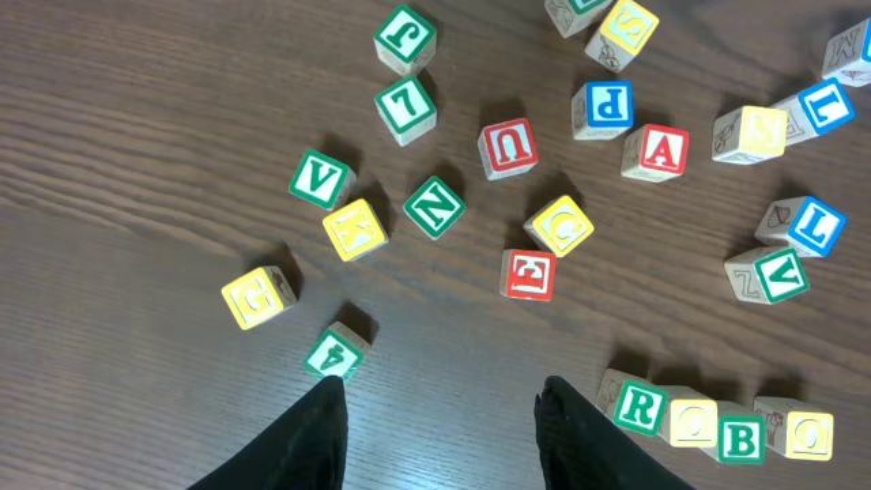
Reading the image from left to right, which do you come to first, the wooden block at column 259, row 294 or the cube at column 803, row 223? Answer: the wooden block
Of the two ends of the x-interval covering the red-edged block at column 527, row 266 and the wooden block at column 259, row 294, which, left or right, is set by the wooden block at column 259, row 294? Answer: left
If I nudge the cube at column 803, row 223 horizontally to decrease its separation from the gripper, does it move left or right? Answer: left
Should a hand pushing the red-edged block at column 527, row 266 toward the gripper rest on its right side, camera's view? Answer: yes
